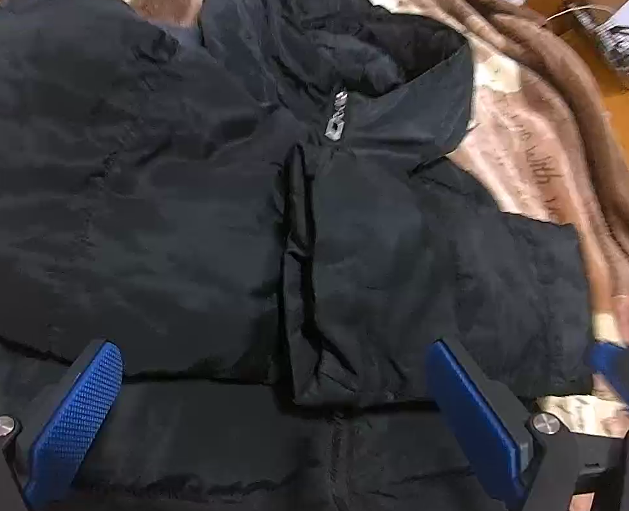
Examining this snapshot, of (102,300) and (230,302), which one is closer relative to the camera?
(102,300)

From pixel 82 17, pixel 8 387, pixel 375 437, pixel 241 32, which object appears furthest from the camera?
pixel 241 32

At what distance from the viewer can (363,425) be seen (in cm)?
20.2

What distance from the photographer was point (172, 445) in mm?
138

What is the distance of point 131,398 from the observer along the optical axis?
0.446 feet

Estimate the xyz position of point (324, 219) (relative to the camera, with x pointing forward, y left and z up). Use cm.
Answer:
(17.3, -0.5, 1.6)

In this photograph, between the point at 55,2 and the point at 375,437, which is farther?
the point at 375,437

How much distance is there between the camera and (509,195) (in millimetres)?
477

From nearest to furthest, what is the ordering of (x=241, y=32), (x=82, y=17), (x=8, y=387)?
(x=8, y=387), (x=82, y=17), (x=241, y=32)

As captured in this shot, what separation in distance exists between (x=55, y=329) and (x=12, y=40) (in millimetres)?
128

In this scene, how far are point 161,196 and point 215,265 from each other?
1.45 inches

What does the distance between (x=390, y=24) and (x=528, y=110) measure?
0.437m

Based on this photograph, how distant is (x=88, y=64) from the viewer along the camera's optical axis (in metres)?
0.134

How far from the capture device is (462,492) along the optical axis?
209mm

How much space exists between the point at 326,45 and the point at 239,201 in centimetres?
23.2

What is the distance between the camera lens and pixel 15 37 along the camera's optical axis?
0.116 m

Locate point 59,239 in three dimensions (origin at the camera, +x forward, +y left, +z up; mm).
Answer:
(131, 99, 5)

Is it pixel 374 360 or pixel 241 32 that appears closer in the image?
pixel 374 360

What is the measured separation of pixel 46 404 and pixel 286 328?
0.361 feet

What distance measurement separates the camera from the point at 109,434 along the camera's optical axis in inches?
4.91

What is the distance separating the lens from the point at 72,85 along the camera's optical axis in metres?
0.131

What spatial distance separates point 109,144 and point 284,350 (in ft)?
0.384

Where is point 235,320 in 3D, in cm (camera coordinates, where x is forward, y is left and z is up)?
(16.0, 3.2, -2.7)
